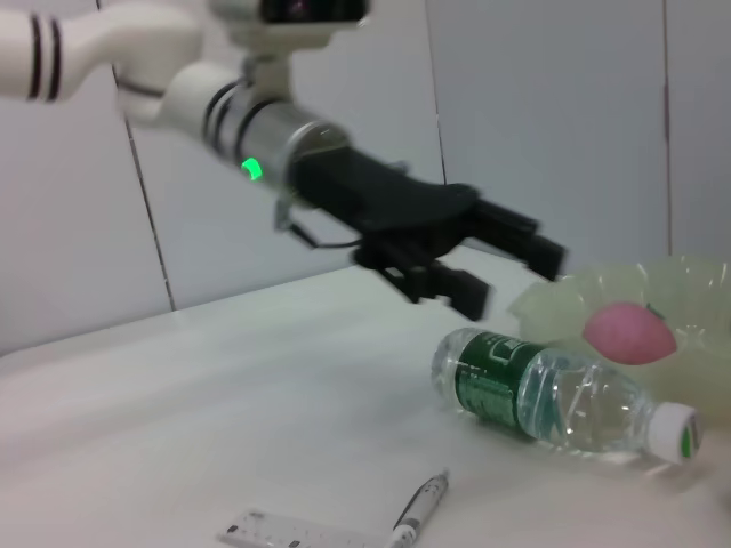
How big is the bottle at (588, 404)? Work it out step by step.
Actual size ≈ 18.1 cm
Edge pixels: (432, 366), (702, 433)
Size in the image = √((702 - 432)² + (433 - 366)²) = 278 px
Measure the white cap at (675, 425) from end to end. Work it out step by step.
Actual size ≈ 3.1 cm
Edge pixels: (667, 460), (681, 405)
Size in the image = √((681 - 667)² + (460 - 405)²) = 57 px
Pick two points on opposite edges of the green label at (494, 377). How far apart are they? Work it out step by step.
Actual size ≈ 5.8 cm
Edge pixels: (484, 418), (506, 337)
Size in the image = √((506 - 484)² + (418 - 337)²) = 84 px
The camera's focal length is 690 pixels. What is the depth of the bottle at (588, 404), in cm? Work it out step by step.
Distance from the camera = focal length · actual size / size in the image = 690 · 18.1 / 278 = 44.9 cm
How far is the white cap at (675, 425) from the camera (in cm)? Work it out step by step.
Distance from the camera = focal length · actual size / size in the image = 690 · 3.1 / 57 = 37.5 cm
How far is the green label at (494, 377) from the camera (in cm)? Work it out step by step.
Distance from the camera = focal length · actual size / size in the image = 690 · 5.8 / 84 = 47.6 cm
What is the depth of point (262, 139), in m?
0.419
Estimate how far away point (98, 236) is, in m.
0.819
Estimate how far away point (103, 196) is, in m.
0.811
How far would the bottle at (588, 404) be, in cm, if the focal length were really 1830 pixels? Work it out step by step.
Distance from the camera = focal length · actual size / size in the image = 1830 · 18.1 / 278 = 119.1 cm
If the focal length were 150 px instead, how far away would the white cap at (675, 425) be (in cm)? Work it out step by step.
Distance from the camera = focal length · actual size / size in the image = 150 · 3.1 / 57 = 8.2 cm
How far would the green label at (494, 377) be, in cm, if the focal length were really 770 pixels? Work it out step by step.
Distance from the camera = focal length · actual size / size in the image = 770 · 5.8 / 84 = 53.2 cm
